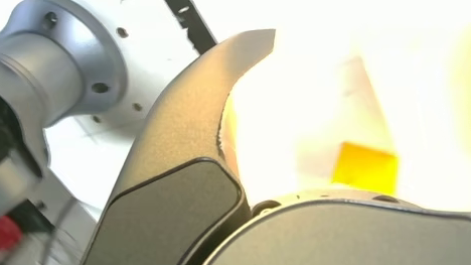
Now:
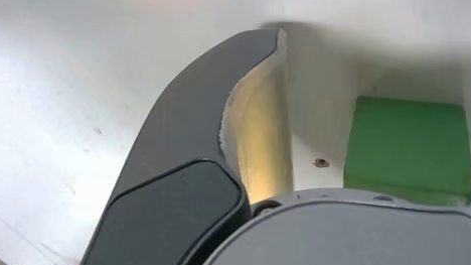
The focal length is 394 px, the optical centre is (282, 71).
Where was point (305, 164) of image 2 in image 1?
out of view
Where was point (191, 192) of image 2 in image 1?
on the gripper
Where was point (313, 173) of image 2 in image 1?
out of view
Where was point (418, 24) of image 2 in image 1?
out of view
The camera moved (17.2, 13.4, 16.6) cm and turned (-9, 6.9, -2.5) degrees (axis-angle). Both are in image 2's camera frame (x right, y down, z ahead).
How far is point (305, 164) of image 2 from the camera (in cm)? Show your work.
Match in image 1: out of view, so can't triangulate
Estimated depth ≈ 18.2 cm
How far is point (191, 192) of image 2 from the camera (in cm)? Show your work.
Match in image 1: it moves with the camera, so can't triangulate
Estimated depth ≈ 7.0 cm
